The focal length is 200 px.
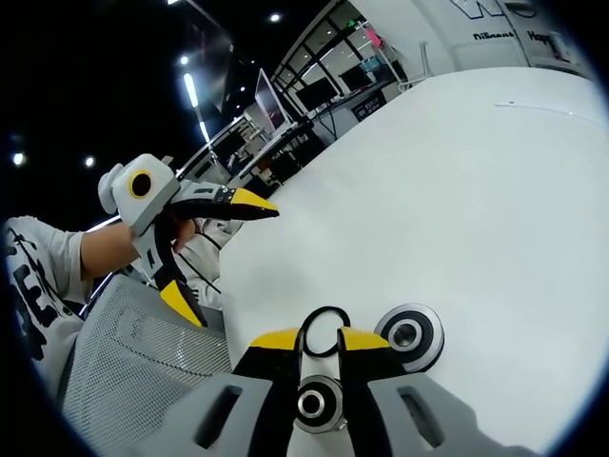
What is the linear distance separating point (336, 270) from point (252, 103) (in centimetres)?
527.2

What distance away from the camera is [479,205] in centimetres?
13.2

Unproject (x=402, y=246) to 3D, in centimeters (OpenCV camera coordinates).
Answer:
(7.6, 1.0, 16.4)

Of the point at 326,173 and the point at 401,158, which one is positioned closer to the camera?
the point at 401,158

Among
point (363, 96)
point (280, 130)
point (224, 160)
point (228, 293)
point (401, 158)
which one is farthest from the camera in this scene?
point (224, 160)

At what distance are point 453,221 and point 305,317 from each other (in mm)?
157

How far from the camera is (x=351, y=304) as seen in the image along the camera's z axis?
0.15 m

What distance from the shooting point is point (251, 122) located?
4161 millimetres

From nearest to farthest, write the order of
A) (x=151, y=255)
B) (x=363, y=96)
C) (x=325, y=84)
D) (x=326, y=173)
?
(x=151, y=255)
(x=326, y=173)
(x=363, y=96)
(x=325, y=84)

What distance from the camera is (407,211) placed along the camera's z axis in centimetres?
18.7

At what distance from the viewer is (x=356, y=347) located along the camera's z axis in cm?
8.3

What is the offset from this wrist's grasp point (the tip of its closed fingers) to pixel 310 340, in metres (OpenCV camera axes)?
(-0.007, 0.026, 0.027)

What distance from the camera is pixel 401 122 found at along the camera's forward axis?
15.06 inches

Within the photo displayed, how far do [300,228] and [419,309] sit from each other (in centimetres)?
22.8

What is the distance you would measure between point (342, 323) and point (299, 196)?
1.002ft

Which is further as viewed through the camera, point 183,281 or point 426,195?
point 426,195

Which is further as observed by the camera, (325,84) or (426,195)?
(325,84)

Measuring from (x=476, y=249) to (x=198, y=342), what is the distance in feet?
1.05

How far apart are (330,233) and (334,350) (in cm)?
14.4

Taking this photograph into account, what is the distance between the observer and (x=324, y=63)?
2.95 m

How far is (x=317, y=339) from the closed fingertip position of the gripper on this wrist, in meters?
0.03

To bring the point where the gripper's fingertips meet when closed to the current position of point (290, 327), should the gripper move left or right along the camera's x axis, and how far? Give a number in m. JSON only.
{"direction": "left", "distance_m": 0.026}

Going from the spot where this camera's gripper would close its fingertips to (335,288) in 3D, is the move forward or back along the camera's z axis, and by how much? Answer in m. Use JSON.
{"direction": "forward", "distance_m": 0.053}

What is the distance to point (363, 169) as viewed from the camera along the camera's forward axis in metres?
0.32

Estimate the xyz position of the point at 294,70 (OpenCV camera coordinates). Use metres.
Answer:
(-0.446, -3.721, 3.455)

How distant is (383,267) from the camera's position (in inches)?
6.35

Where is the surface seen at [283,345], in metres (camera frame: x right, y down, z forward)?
(-0.015, 0.052, 0.084)
